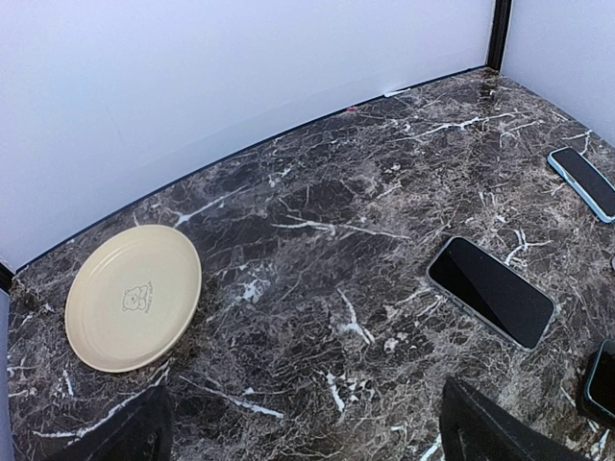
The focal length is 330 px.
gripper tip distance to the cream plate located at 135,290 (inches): 13.8
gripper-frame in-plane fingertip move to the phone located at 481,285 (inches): 7.4 to the right, 3.6 down
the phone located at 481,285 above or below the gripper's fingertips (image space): above
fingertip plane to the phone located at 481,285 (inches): 7.8
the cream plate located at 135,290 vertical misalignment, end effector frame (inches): 5.2 down
